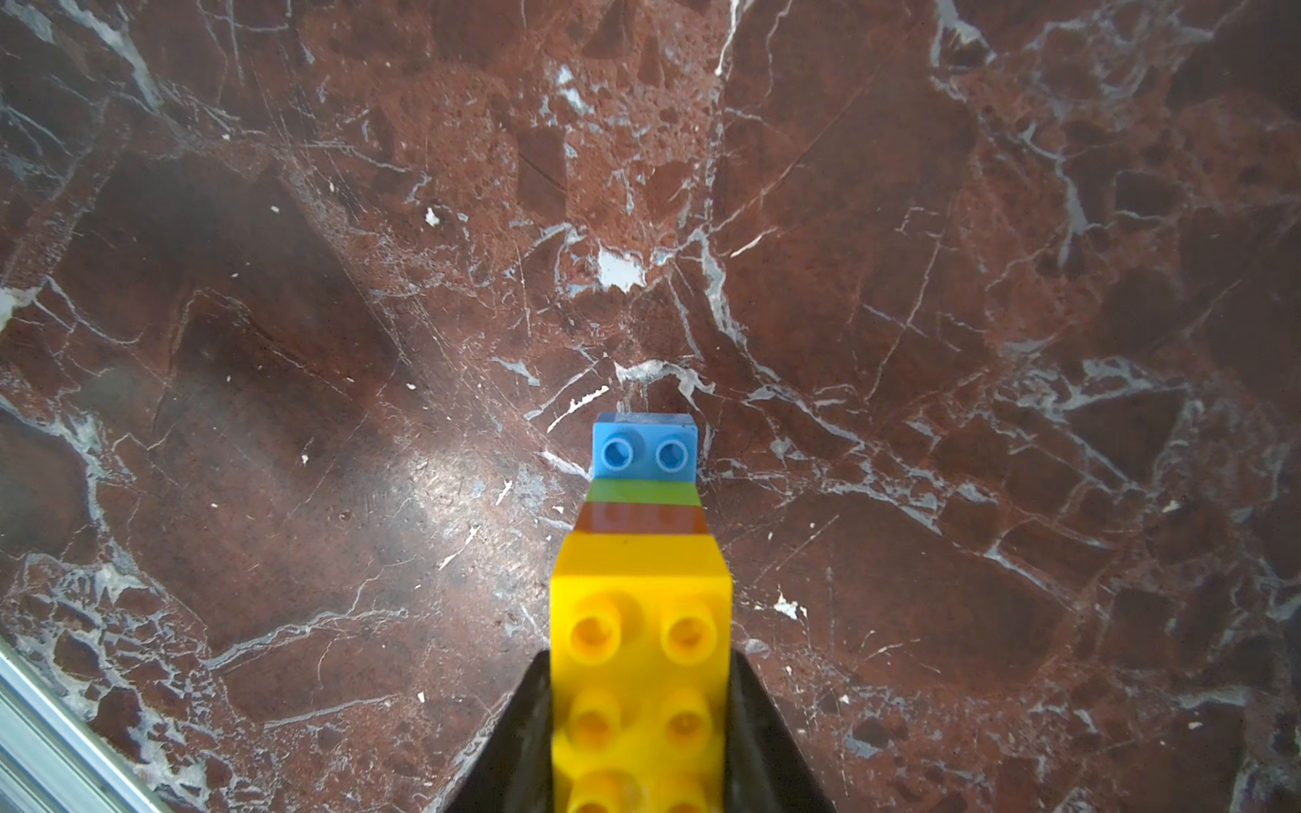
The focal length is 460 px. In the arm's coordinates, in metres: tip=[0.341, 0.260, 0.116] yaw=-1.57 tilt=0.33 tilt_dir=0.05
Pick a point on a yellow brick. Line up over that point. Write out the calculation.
Yellow brick: at (636, 584)
Where the gripper would land: (638, 671)
Error right in the picture ≈ 0.000 m
Error up in the picture ≈ 0.024 m
Picture right, in the arm's axes = (cos(yaw), sin(yaw)) = (cos(-1.57), sin(-1.57)) = (0.001, -1.000)
Picture up, in the arm's axes = (-sin(yaw), cos(yaw)) = (1.000, 0.001)
Move = error right * picture right + error up * picture up = 0.000 * (0.001, -1.000) + 0.024 * (1.000, 0.001) = (0.024, 0.000) m
Goal = tip + move = (0.341, 0.260) + (0.024, 0.000) = (0.365, 0.260) m
Distance to move = sqrt(0.024^2 + 0.000^2) = 0.024 m
Lined up before moving (within 0.02 m)? 0.024 >= 0.02, so no
